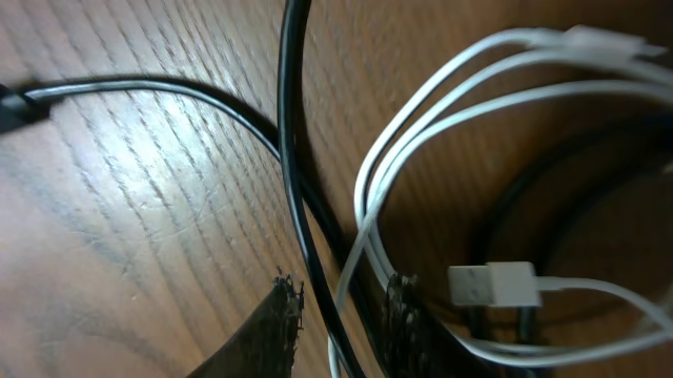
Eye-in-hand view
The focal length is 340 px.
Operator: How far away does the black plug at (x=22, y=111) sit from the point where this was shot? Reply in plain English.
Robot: It's 10.3 cm away.
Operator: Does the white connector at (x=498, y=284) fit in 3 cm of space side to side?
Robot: yes
